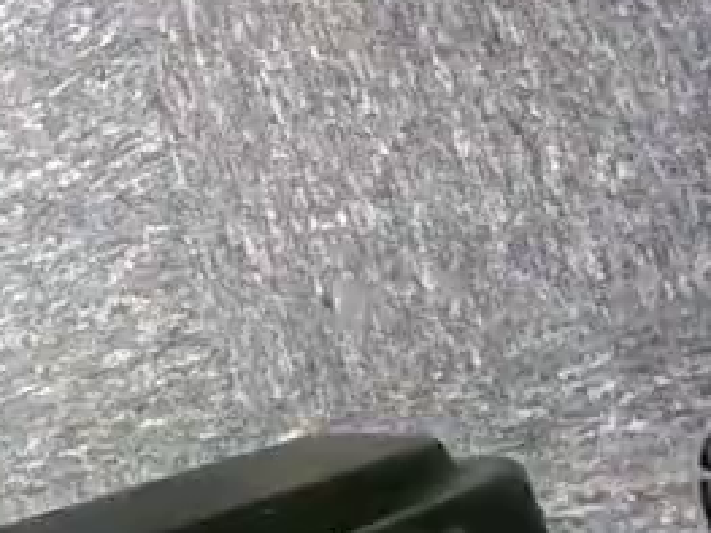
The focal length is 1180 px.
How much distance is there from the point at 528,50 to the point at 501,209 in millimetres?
50

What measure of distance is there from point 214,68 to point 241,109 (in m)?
0.020

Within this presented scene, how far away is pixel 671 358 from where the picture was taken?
357mm

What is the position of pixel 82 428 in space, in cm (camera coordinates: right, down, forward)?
(-11.8, 7.0, 50.3)

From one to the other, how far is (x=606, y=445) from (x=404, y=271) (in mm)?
82

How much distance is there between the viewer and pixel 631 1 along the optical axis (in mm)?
347

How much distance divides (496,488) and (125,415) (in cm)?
41.4

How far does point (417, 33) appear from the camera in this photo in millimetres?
386

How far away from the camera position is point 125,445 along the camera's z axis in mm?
489

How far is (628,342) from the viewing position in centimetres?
36.3

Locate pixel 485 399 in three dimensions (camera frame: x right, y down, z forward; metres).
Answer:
(0.039, 0.041, 0.392)

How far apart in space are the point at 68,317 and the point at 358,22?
191 millimetres

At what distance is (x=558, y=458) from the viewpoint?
381 millimetres

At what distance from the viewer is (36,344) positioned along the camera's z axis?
1.681 feet

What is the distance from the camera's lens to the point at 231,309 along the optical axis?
1.463 ft

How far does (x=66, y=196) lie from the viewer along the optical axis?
1.606ft

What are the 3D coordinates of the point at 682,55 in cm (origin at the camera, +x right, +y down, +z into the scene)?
(8.8, -5.9, 34.2)

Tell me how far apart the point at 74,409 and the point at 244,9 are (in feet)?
0.636
